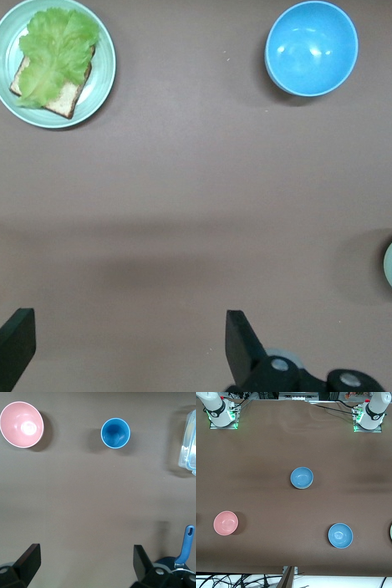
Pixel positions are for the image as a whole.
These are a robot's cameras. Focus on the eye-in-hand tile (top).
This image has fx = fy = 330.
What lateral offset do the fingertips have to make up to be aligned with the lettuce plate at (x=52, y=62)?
Left 14.1cm
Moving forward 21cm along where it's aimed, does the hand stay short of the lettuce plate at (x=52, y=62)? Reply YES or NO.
YES
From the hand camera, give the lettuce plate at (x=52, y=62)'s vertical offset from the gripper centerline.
Up 23.4cm
